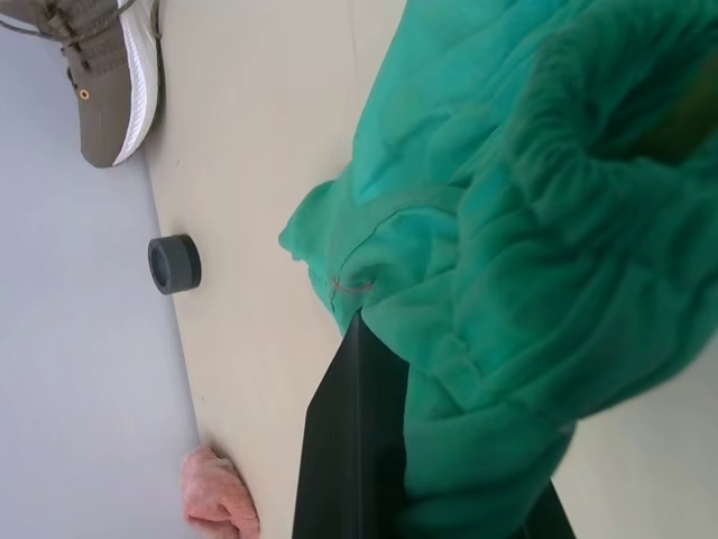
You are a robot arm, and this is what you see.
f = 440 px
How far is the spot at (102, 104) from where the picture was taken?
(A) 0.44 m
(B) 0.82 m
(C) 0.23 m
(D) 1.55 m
(A) 0.44 m
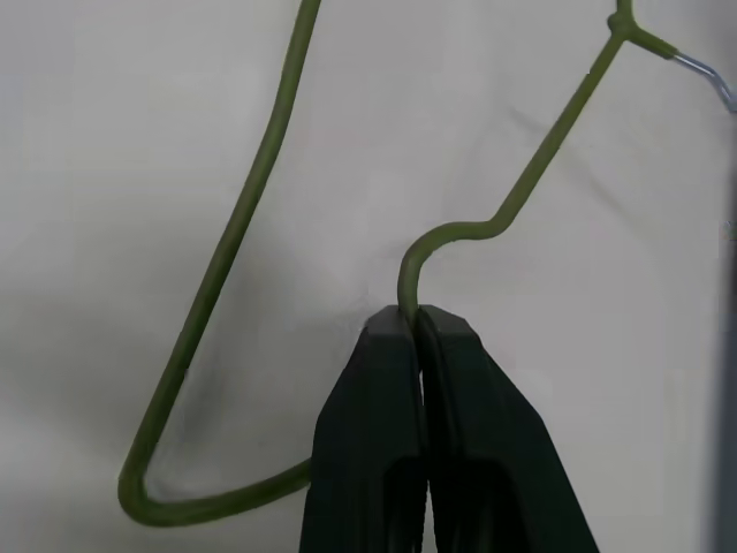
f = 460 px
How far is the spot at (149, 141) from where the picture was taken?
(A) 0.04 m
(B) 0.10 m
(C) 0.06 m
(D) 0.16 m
(B) 0.10 m
